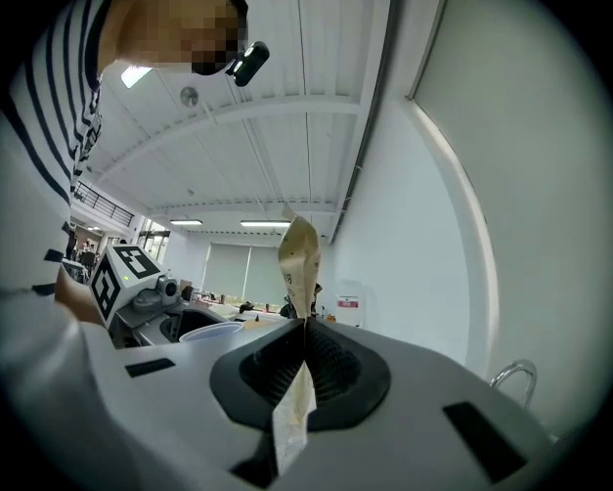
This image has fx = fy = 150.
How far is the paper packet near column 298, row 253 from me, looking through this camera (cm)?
About 10.4 cm.
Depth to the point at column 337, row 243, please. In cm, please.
It's 319.5 cm away.
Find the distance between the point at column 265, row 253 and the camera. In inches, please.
Roughly 163.2 in from the viewpoint.
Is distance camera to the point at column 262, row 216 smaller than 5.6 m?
Yes.
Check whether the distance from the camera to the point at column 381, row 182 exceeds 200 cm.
No.
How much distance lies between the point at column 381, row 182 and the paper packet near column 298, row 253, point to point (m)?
Somewhere around 1.232 m.
